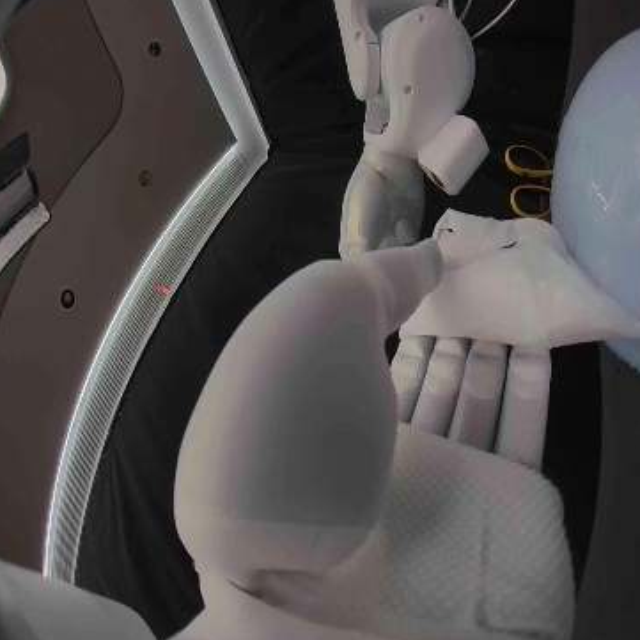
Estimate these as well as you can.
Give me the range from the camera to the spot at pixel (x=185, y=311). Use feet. 3.7 ft
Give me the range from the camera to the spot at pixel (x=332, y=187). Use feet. 3.8 ft
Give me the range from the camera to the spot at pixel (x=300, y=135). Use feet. 5.0 ft
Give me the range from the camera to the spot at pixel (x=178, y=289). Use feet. 4.2 ft
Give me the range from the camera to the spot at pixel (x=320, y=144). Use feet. 4.6 ft
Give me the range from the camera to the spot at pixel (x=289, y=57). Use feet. 3.5 ft
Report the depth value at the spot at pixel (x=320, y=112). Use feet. 4.2 ft
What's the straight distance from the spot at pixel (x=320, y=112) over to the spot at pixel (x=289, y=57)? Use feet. 1.1 ft
